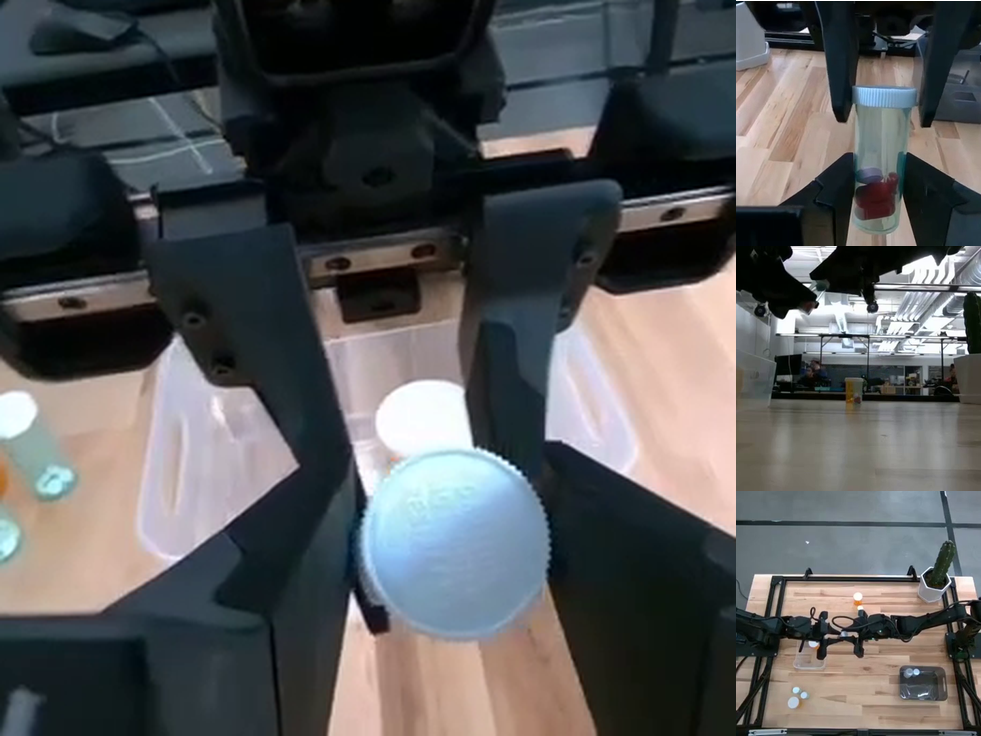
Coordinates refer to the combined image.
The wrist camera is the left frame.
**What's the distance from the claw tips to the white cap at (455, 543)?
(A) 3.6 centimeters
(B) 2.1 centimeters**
B

